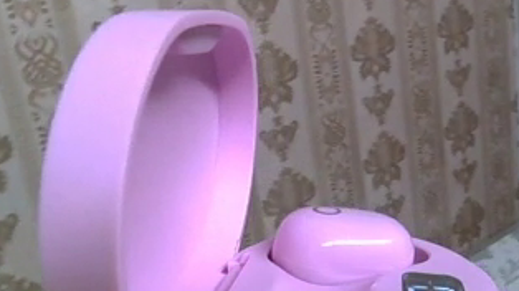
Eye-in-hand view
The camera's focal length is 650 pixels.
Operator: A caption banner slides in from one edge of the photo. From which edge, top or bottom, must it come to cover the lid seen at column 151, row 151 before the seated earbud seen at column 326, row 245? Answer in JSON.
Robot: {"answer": "top"}
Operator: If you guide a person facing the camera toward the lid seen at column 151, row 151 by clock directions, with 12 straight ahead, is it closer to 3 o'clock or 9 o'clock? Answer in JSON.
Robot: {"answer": "3 o'clock"}
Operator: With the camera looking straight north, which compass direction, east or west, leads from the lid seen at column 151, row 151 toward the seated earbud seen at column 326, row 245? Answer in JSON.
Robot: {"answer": "east"}
